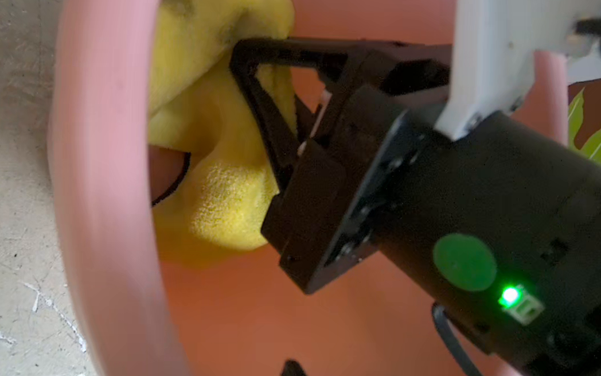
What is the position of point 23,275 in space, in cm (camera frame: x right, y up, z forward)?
(-15.6, -4.7, 19.2)

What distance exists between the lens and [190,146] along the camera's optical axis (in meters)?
0.18

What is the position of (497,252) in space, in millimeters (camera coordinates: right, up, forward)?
(50, -15, 117)

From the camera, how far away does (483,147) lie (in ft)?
0.40

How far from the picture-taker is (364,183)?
0.10 m

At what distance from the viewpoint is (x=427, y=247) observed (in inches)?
4.90

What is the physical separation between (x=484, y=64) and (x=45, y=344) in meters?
0.24

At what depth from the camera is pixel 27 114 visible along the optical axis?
19.4 cm

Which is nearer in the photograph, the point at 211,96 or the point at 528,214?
the point at 528,214

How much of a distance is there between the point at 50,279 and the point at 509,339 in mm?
216

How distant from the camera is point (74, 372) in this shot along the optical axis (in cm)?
21.1

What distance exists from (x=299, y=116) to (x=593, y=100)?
719 mm

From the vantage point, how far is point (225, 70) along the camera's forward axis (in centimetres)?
16.9

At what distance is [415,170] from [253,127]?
0.07m

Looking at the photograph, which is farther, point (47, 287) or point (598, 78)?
point (598, 78)

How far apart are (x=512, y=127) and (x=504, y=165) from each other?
0.01 metres

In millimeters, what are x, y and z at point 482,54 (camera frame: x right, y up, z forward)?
(43, 32, 107)

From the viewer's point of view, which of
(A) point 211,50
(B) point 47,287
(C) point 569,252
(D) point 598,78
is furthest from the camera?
(D) point 598,78

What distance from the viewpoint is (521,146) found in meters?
0.12

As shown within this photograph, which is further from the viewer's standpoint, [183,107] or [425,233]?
[183,107]

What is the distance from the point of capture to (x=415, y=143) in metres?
0.12

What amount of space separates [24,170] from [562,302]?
0.774 feet

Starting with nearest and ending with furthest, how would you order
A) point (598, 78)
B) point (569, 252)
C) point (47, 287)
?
point (569, 252)
point (47, 287)
point (598, 78)
